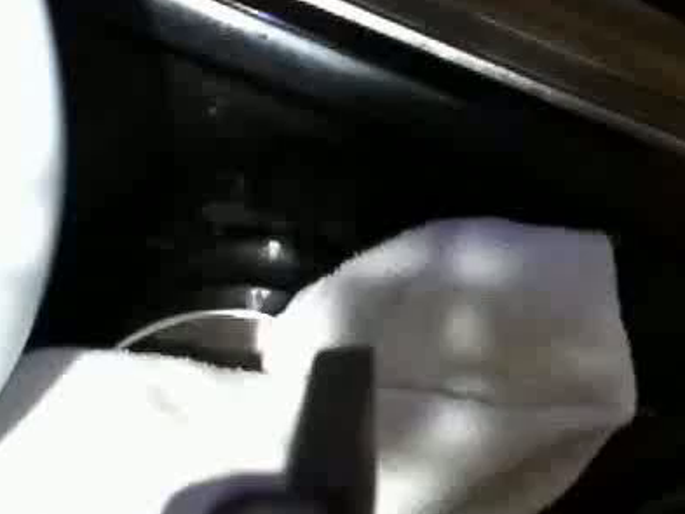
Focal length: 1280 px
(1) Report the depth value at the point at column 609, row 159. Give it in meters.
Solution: 0.440 meters
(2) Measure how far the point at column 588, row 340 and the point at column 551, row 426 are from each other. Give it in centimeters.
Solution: 3.2 centimeters
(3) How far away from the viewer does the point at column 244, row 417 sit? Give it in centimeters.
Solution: 41.9 centimeters
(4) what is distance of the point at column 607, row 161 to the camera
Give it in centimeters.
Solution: 44.0 centimeters
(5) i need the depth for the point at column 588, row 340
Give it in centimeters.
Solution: 43.2 centimeters
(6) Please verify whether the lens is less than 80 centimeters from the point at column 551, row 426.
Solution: yes
